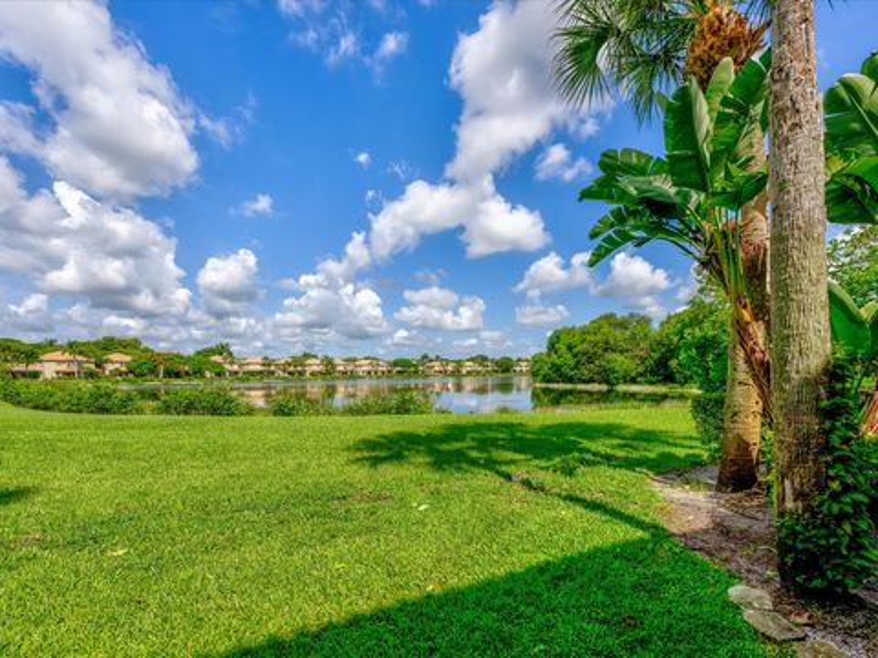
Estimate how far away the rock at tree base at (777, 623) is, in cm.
263.4
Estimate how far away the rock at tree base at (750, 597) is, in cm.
297.3
